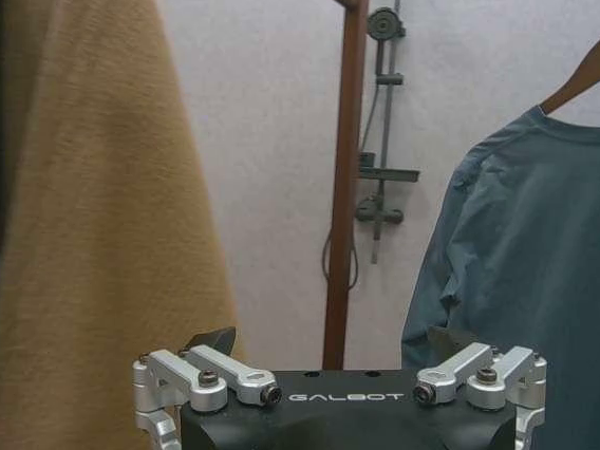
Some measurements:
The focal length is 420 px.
Point 209,99 closer than point 551,75? No
Find out if point 546,8 is farther than 0.62 metres from the camera Yes
In this picture, how far from the camera is point 281,363? 1.85 metres
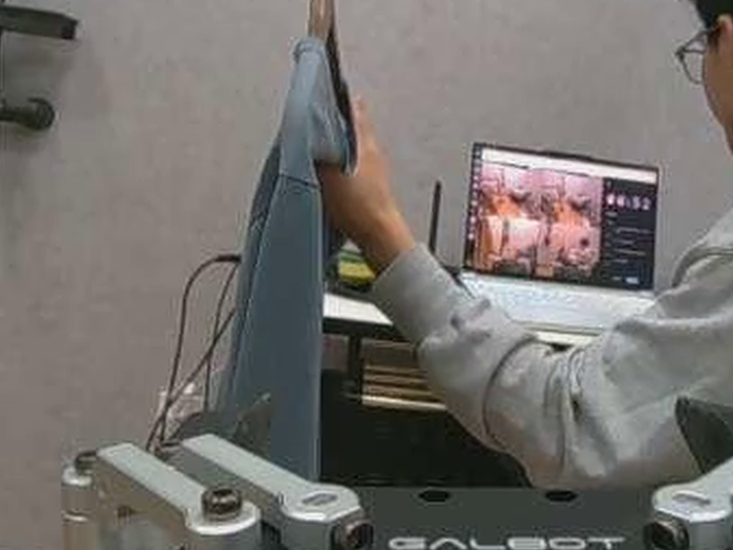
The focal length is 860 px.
Find out if point 649,136 is farther than 1 metre from the camera Yes
In this picture, how far from the camera is point 635,326? 0.71 metres
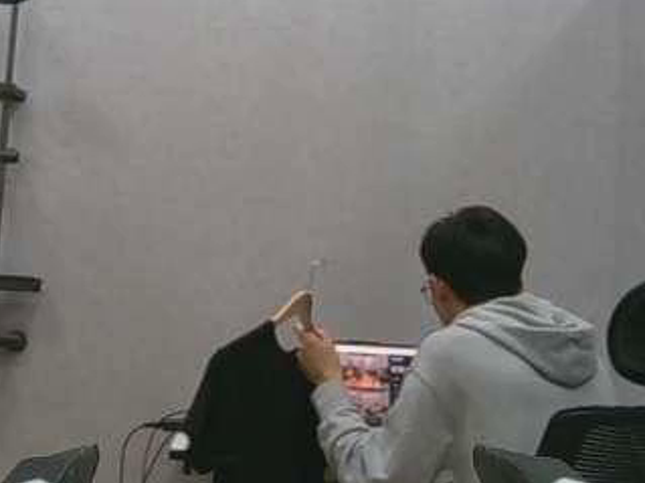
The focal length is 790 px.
Find out if point 542,102 is farther than 1 metre from the camera Yes
In this picture, how far from the camera is point 47,49? 2.35 metres
